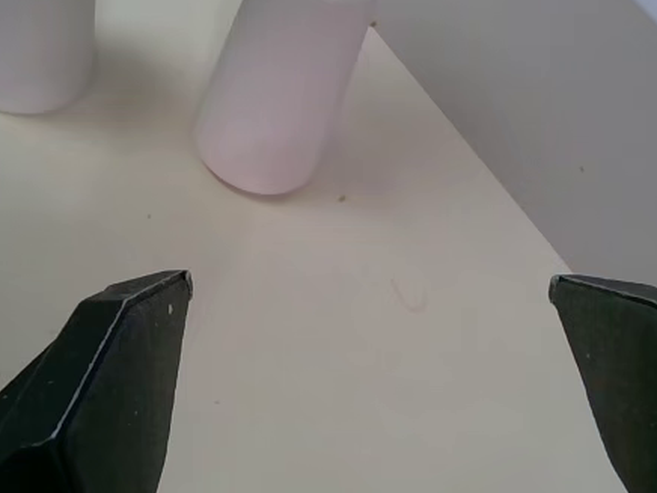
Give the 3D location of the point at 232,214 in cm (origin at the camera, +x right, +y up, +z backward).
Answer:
(-5.7, 1.9, -35.6)

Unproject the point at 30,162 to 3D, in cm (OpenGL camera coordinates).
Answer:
(-16.2, 4.6, -32.2)

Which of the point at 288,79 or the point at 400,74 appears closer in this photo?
the point at 288,79

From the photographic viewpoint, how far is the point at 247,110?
12.40 inches

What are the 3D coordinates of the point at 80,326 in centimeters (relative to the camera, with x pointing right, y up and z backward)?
(-3.0, -1.0, -7.1)

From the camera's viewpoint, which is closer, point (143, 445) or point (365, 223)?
point (143, 445)

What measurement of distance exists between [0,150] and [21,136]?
1.4 cm

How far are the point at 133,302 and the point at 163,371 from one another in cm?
1.6

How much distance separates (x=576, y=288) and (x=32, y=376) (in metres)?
0.08

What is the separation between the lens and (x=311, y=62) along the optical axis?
0.928 ft

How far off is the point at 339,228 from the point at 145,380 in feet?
1.00

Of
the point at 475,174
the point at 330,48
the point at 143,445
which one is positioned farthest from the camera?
the point at 475,174

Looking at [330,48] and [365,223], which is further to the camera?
[365,223]

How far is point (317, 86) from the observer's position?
0.30 meters

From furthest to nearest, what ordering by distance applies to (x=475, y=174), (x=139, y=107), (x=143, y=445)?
(x=475, y=174) > (x=139, y=107) > (x=143, y=445)

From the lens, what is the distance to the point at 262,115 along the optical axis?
312 millimetres

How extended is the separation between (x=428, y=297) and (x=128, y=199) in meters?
0.19

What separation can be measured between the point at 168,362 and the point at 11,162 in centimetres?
27.8

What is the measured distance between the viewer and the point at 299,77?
290 mm

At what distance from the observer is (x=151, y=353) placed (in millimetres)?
82

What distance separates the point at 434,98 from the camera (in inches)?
19.09

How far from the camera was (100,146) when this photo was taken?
34.4cm

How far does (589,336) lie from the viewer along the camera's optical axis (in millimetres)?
91
